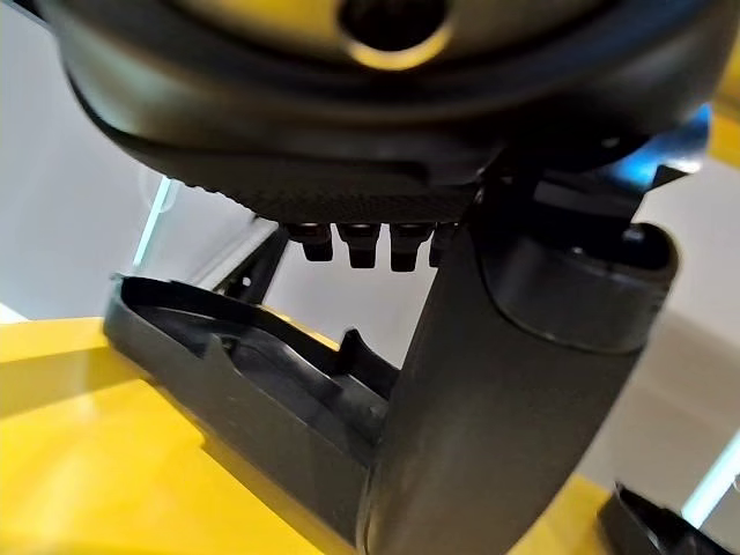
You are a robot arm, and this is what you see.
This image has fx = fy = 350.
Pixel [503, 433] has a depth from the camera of 68 mm.
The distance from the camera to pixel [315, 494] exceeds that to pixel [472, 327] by 81 mm.
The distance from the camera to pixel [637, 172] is 52 mm.
